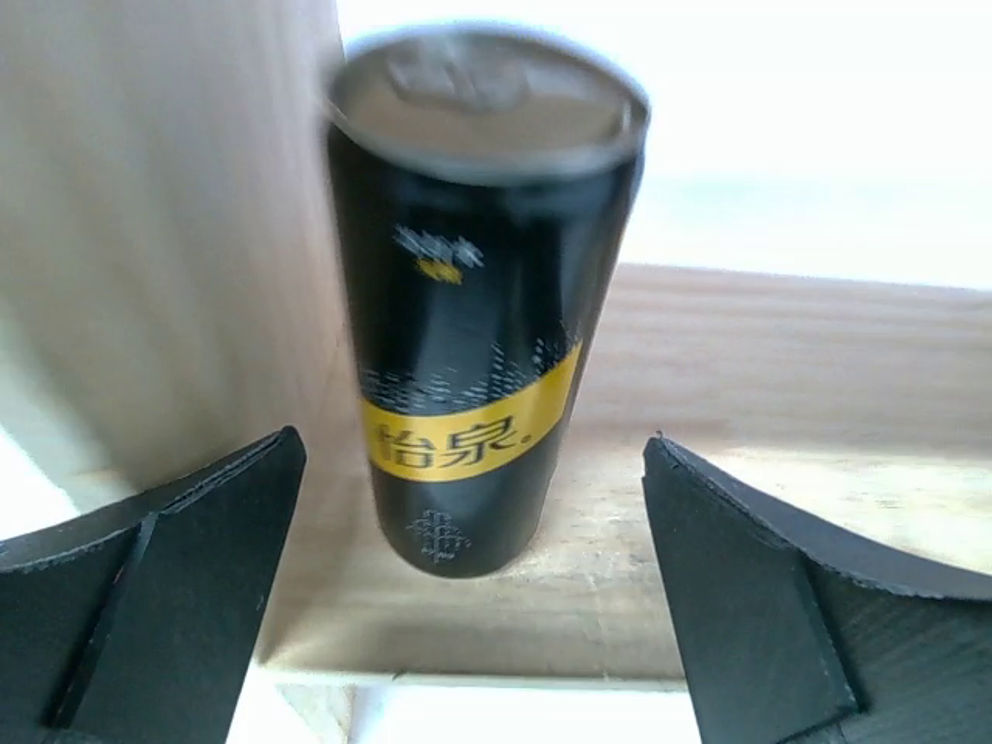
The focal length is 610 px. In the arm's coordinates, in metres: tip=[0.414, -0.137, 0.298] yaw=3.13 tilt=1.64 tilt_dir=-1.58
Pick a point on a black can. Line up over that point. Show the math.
Black can: pixel (467, 357)
Spot straight below the gripper: (469, 448)
Gap right in the image ≈ -0.004 m
Gap up in the image ≈ -0.008 m (as if seen from straight overhead; perspective puts the point's pixel above the landing spot)
Image right, in the arm's axes = (cos(yaw), sin(yaw)) = (cos(3.13), sin(3.13)) = (-1.000, 0.012)
Image up, in the arm's axes = (-sin(yaw), cos(yaw)) = (-0.012, -1.000)
Move = gap right × image right + gap up × image up = -0.004 × (-1.000, 0.012) + (-0.008) × (-0.012, -1.000) = (0.004, 0.008) m
New position = tip + move = (0.414, -0.137) + (0.004, 0.008) = (0.418, -0.129) m
Length of the move = √(0.004² + 0.008²) = 0.009 m
Already lined up (within 0.02 m)? 0.009 < 0.02, so yes
